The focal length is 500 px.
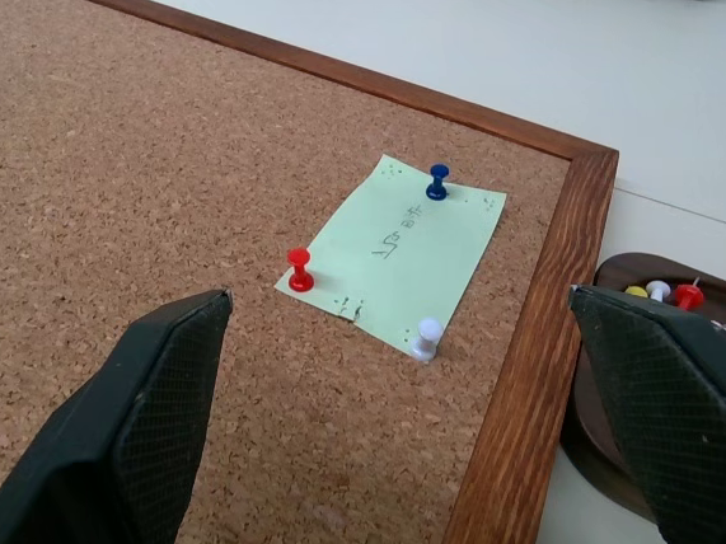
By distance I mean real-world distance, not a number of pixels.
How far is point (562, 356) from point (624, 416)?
66mm

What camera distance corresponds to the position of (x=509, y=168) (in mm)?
216

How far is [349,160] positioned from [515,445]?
127 mm

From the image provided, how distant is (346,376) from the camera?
0.139m

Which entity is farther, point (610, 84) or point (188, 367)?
point (610, 84)

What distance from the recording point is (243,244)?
6.57 inches

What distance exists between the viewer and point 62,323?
0.138 metres

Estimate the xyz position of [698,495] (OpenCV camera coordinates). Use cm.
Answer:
(4.4, 2.9, 6.7)

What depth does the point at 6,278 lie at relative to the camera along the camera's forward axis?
0.145 m

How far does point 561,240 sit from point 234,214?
11.9 centimetres

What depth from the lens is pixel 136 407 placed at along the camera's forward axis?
0.062m

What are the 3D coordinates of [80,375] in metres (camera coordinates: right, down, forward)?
(-0.074, 0.027, 0.128)

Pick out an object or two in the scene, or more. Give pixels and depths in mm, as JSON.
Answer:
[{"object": "green note", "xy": [396, 248], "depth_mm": 173}]

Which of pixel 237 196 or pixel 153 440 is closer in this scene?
pixel 153 440

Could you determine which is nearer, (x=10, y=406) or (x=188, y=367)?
(x=188, y=367)

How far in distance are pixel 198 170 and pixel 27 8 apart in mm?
184

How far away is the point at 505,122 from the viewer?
0.781ft

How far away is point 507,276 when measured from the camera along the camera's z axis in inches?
6.78
